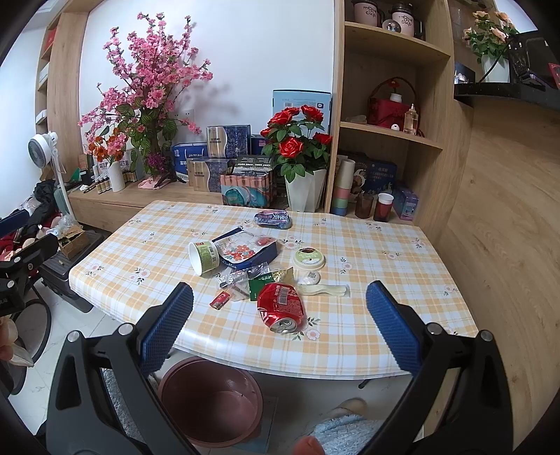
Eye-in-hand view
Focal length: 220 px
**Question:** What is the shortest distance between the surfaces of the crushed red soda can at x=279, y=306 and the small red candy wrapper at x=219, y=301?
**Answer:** 7.8 cm.

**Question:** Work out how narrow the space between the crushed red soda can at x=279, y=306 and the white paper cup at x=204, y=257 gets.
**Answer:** 15.1 cm.

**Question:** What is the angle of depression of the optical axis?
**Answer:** 32 degrees.

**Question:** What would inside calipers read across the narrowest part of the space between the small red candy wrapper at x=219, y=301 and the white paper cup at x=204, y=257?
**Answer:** 6.7 cm.

